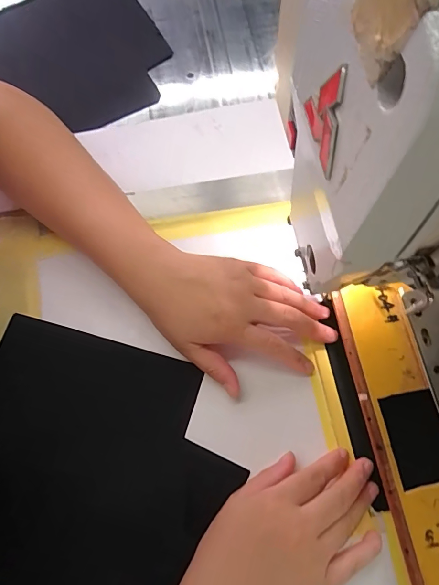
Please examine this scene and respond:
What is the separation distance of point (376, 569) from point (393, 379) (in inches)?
5.46

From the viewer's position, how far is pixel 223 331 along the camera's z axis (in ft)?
0.973

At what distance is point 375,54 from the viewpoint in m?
0.114

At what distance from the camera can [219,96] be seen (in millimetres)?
428

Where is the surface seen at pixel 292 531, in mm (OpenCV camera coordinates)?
(46, 150, 229)

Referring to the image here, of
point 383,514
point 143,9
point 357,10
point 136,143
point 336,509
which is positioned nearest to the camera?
point 357,10

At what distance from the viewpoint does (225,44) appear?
45.9 cm

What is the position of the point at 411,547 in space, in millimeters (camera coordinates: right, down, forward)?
(132, 175, 244)

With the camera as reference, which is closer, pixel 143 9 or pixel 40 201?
pixel 40 201

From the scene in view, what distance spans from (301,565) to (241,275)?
0.202 metres

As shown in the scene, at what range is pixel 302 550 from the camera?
22.4 cm

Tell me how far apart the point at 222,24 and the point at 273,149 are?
0.194m

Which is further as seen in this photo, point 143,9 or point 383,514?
point 143,9

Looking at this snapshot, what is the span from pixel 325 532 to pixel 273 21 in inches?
20.45

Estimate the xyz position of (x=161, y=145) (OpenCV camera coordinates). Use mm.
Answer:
(-58, -152, 416)

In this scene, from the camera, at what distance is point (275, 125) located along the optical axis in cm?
39.3

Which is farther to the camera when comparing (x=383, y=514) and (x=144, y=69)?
(x=144, y=69)

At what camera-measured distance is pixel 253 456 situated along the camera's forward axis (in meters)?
0.291

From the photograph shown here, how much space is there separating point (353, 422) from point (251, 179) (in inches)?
9.59

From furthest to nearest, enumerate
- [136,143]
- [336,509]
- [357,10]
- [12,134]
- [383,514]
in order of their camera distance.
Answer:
[136,143], [12,134], [383,514], [336,509], [357,10]

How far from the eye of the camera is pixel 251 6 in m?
0.475

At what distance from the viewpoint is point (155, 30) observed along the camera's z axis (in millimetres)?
467

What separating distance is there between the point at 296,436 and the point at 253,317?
10.0 centimetres
